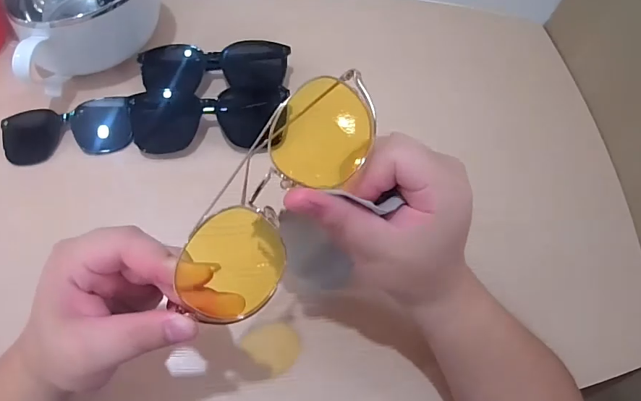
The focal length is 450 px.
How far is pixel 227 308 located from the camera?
21.0 centimetres

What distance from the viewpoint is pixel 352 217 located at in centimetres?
22.2

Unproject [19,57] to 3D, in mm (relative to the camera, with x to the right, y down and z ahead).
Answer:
(-248, -135, 306)

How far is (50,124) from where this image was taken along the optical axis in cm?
36.4

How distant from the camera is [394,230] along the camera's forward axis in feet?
0.751

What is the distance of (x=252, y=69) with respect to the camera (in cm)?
41.8

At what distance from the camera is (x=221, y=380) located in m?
0.308

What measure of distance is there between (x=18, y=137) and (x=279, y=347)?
0.315 metres

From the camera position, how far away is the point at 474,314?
10.57 inches

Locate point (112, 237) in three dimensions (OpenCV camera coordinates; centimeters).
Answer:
(-9.8, 1.6, 19.5)

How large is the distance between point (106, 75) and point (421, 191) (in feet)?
1.165

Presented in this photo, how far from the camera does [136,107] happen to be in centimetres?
39.0

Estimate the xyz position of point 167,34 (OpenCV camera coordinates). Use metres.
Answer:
(-0.158, -0.186, 0.443)

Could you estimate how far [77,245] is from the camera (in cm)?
19.6
